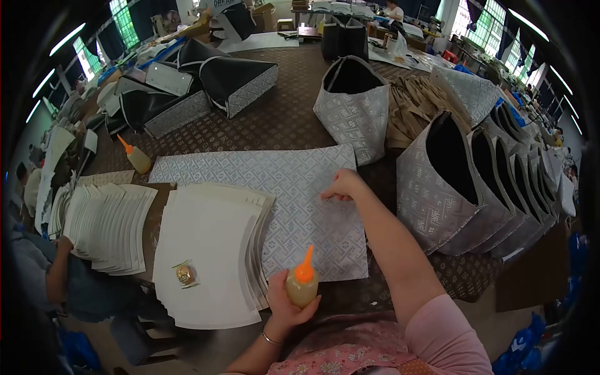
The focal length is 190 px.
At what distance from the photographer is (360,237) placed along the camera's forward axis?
16.77 inches

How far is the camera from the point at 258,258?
412 mm

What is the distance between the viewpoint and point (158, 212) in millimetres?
449

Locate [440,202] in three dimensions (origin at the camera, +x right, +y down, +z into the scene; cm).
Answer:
(23.8, 2.0, 27.0)

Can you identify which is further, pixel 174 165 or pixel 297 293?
pixel 174 165

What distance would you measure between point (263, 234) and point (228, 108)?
43.2 centimetres

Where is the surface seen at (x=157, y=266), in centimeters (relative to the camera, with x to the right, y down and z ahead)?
(-38.2, 19.9, 36.8)

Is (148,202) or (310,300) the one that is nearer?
(310,300)

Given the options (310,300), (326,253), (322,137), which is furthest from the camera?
(322,137)

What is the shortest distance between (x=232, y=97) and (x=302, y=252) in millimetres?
526

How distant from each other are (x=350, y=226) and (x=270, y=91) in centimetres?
61.7

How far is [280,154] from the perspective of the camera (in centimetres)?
55.6

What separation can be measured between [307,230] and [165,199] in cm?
43.0

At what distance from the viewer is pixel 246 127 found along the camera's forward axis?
2.014 feet

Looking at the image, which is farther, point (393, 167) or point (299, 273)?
point (393, 167)

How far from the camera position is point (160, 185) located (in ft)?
1.608

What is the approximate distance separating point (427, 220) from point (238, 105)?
66.8 centimetres

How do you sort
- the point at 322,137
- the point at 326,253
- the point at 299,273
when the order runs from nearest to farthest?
the point at 299,273 < the point at 326,253 < the point at 322,137

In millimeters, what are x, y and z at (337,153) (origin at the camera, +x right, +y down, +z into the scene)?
(98, -105, 529)

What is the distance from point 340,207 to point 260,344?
37.6 cm

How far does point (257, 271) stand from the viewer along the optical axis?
39.1cm

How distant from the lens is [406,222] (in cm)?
37.4

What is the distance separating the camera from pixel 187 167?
21.03 inches
